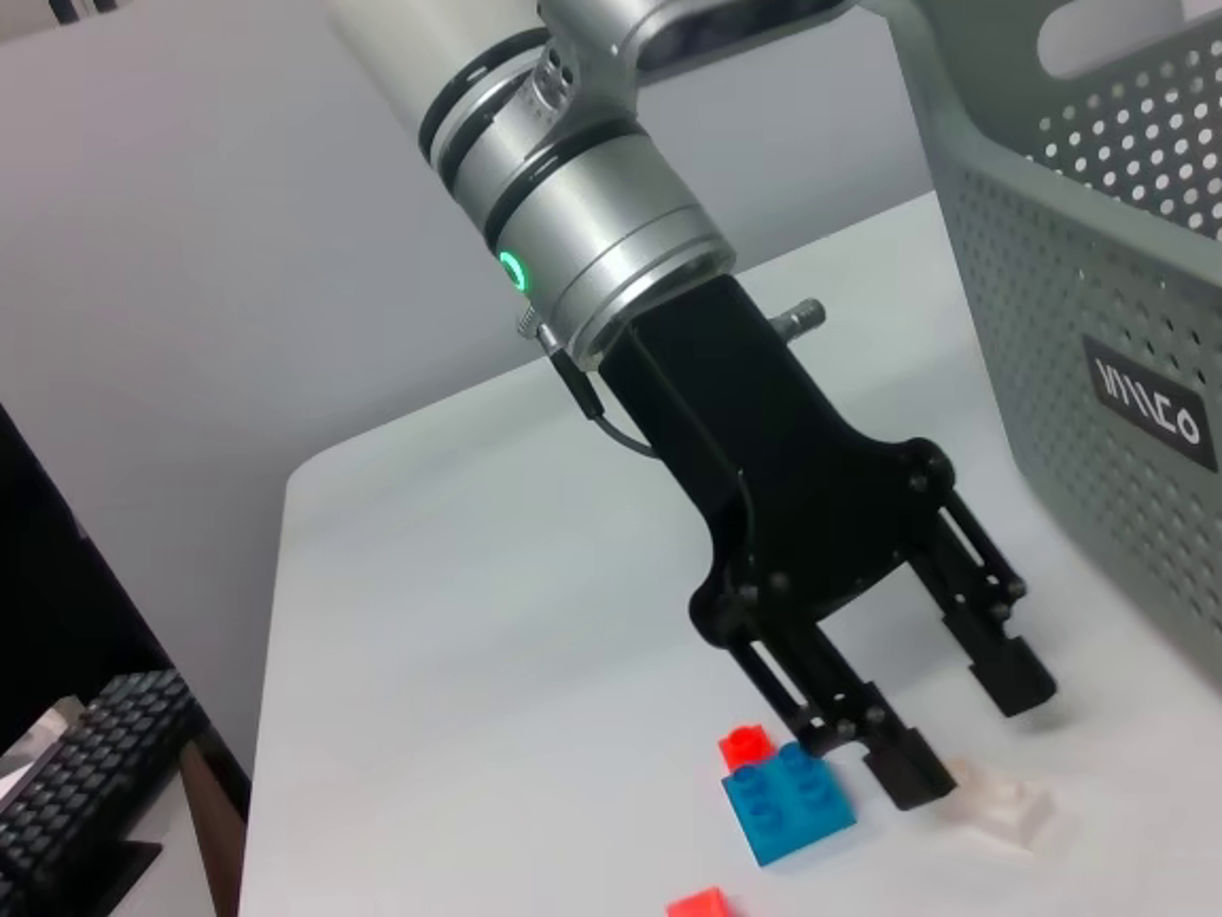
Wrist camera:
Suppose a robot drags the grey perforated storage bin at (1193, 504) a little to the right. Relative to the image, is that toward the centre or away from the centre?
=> away from the centre
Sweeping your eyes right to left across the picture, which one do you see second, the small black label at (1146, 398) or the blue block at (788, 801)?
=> the blue block
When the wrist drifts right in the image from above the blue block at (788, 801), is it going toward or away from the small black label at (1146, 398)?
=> toward
